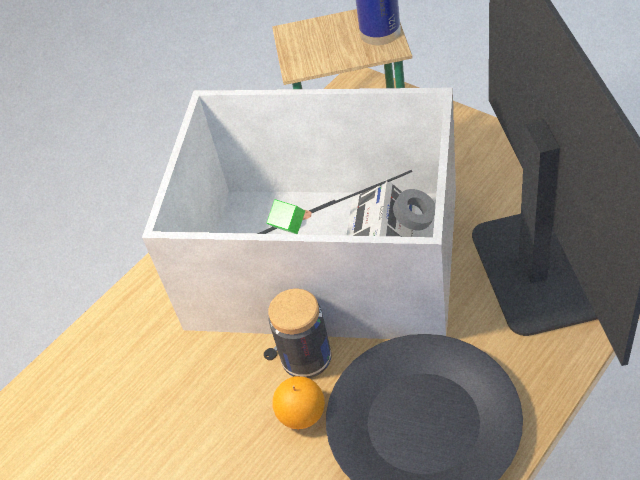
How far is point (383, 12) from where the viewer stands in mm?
1320

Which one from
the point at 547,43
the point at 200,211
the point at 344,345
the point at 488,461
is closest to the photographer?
the point at 547,43

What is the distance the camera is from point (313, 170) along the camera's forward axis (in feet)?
4.802

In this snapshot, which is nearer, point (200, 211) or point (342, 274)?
point (342, 274)

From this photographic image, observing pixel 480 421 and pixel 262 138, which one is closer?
pixel 480 421

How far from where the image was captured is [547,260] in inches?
50.33

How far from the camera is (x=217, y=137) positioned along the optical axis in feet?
4.712

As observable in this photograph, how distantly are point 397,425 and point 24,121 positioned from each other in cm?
216.9

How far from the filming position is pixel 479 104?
2.705 metres

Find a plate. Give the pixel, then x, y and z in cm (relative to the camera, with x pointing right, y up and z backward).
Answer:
(424, 412), at (14.2, -23.5, -120.5)

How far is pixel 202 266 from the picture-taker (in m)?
1.222

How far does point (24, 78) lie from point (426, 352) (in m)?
2.324

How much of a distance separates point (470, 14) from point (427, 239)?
2.063m

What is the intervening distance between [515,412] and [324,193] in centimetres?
51.5

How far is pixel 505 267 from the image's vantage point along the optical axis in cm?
133.8

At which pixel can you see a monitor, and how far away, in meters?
[562, 183], 1.137 meters

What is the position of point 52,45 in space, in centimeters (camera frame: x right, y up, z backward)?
(-97.4, 70.8, -322.1)

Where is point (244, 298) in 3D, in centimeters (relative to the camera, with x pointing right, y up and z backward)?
(-10.8, -8.4, -126.8)

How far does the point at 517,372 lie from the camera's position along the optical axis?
1.230 m
